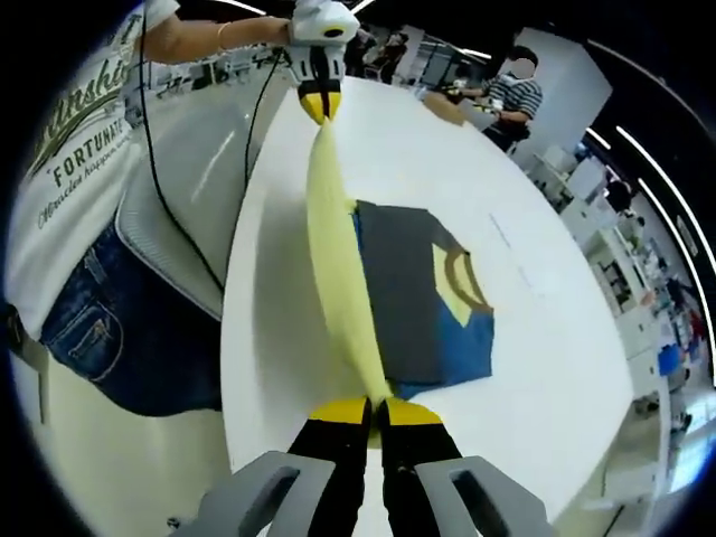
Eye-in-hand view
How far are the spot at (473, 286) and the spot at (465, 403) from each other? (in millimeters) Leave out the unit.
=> 190
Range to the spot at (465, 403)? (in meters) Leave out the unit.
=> 0.265
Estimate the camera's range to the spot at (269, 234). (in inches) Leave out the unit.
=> 12.8
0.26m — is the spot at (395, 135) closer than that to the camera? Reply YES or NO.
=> NO
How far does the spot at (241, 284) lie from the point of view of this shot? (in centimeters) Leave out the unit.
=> 27.6
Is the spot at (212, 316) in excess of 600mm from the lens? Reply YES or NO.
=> NO
